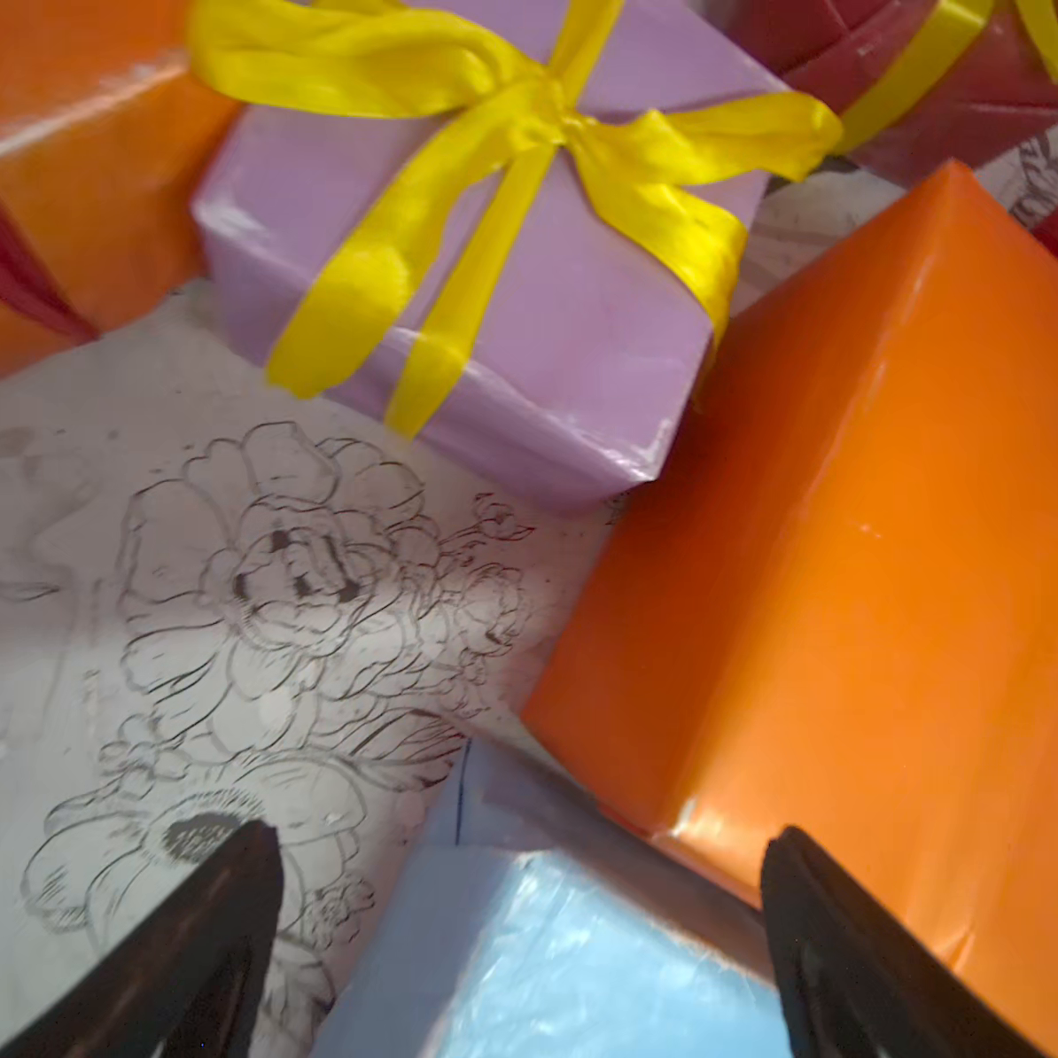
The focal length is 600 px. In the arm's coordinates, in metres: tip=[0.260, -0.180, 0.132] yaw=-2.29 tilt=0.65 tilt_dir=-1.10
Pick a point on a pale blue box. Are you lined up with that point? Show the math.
Pale blue box: at (560, 956)
Where the gripper would land, going straight down: (430, 716)
Offset right in the image ≈ 0.023 m
Offset up in the image ≈ -0.041 m
Image right, in the arm's axes = (cos(yaw), sin(yaw)) = (cos(-2.29), sin(-2.29)) = (-0.659, -0.752)
Image up, in the arm's axes = (-sin(yaw), cos(yaw)) = (0.752, -0.659)
Move = offset right × image right + offset up × image up = 0.023 × (-0.659, -0.752) + (-0.041) × (0.752, -0.659) = (-0.046, 0.010) m
New position = tip + move = (0.260, -0.180) + (-0.046, 0.010) = (0.214, -0.170) m
Length of the move = √((-0.046)² + 0.010²) = 0.047 m
Lined up (within 0.02 m)? 0.047 ≥ 0.02, so no
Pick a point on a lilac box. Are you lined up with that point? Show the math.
Lilac box: at (576, 306)
Where the gripper would land, going straight down: (430, 716)
Offset right in the image ≈ 0.026 m
Offset up in the image ≈ 0.111 m
Image right, in the arm's axes = (cos(yaw), sin(yaw)) = (cos(-2.29), sin(-2.29)) = (-0.659, -0.752)
Image up, in the arm's axes = (-sin(yaw), cos(yaw)) = (0.752, -0.659)
Move = offset right × image right + offset up × image up = 0.026 × (-0.659, -0.752) + 0.111 × (0.752, -0.659) = (0.066, -0.093) m
New position = tip + move = (0.260, -0.180) + (0.066, -0.093) = (0.326, -0.273) m
Length of the move = √(0.066² + (-0.093)²) = 0.114 m
Lined up (within 0.02 m)? 0.114 ≥ 0.02, so no
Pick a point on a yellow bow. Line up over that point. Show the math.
Yellow bow: at (529, 111)
Where the gripper would land, going straight down: (430, 716)
Offset right in the image ≈ 0.010 m
Offset up in the image ≈ 0.151 m
Image right, in the arm's axes = (cos(yaw), sin(yaw)) = (cos(-2.29), sin(-2.29)) = (-0.659, -0.752)
Image up, in the arm's axes = (-sin(yaw), cos(yaw)) = (0.752, -0.659)
Move = offset right × image right + offset up × image up = 0.010 × (-0.659, -0.752) + 0.151 × (0.752, -0.659) = (0.107, -0.107) m
New position = tip + move = (0.260, -0.180) + (0.107, -0.107) = (0.367, -0.287) m
Length of the move = √(0.107² + (-0.107)²) = 0.151 m
Lined up already (within 0.02 m)? 0.151 ≥ 0.02, so no
